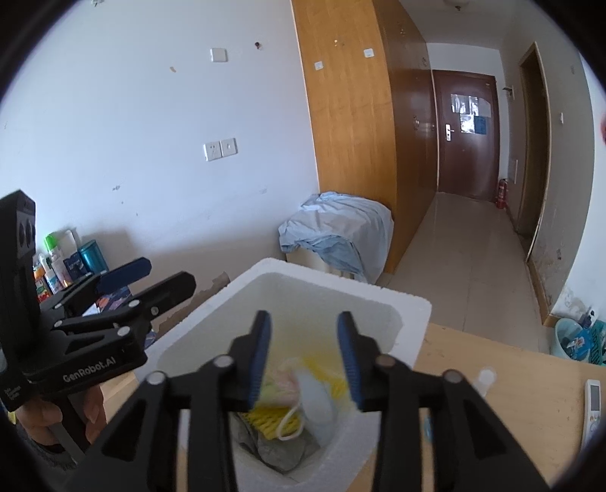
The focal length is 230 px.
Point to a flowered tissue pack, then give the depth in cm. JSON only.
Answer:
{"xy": [282, 382], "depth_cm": 21.0}

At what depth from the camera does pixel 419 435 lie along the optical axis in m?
0.043

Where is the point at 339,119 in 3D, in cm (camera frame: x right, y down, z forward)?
(22.7, -88.8, 129.5)

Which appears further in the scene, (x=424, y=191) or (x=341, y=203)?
(x=424, y=191)

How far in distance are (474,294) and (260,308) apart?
64.31 inches

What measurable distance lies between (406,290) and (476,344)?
1279mm

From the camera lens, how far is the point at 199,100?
2.634 feet

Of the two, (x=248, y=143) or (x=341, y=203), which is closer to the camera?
(x=248, y=143)

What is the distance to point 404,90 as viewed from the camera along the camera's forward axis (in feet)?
3.956

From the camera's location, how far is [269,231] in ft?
4.512

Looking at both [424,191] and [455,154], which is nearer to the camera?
[424,191]

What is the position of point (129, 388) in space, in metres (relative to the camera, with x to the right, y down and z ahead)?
(-0.298, 0.224, 0.265)

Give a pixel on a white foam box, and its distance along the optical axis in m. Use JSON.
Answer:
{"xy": [410, 302], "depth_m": 0.164}

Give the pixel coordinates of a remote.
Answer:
[593,407]

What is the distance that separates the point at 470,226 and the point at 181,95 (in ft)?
9.217

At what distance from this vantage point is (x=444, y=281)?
1.458 metres

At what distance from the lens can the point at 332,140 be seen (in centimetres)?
141.1

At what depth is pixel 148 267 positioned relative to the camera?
0.616 ft

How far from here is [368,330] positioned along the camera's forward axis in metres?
0.185

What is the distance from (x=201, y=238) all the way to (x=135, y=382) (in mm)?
829

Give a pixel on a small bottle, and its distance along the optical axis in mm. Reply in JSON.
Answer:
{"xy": [483, 380], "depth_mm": 211}
